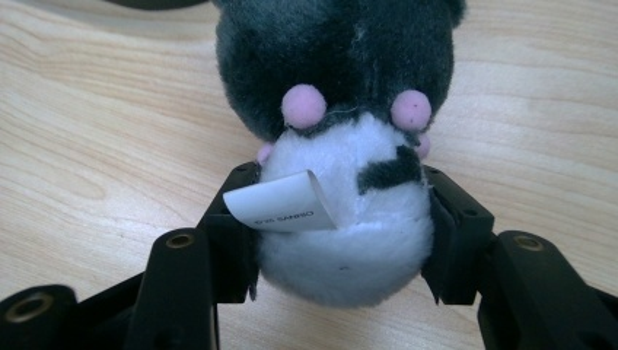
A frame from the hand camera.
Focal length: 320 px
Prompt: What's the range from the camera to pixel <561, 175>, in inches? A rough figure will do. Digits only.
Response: 6

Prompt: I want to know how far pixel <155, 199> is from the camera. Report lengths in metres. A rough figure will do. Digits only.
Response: 0.16

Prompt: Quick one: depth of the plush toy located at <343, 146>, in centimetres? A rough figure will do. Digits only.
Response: 7

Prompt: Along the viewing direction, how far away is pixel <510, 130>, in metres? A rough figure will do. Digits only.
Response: 0.15

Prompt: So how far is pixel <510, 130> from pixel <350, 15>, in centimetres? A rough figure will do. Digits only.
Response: 13

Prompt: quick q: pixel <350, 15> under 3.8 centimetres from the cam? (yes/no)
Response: no

